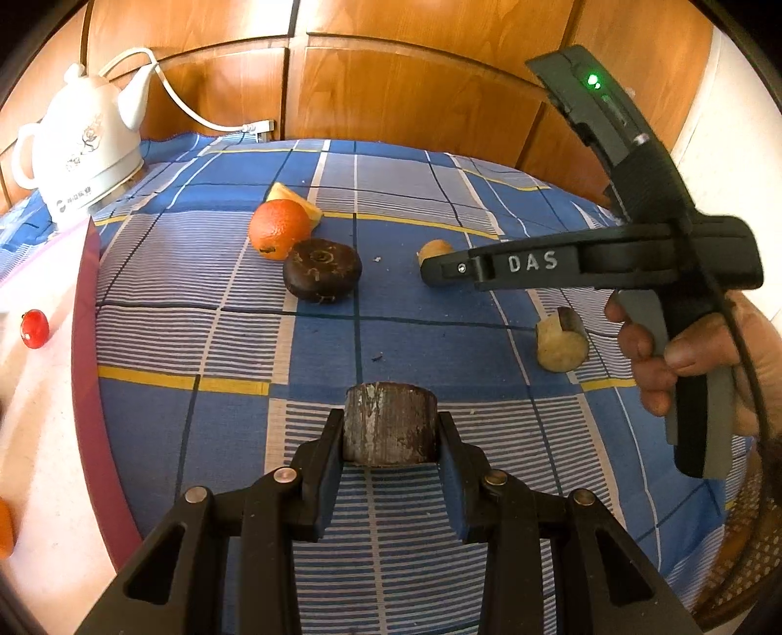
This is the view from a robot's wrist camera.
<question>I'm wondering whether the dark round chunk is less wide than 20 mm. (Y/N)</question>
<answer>N</answer>
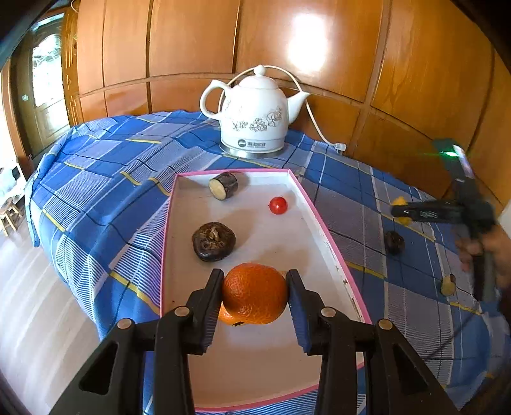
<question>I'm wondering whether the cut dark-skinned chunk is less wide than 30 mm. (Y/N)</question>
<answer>N</answer>
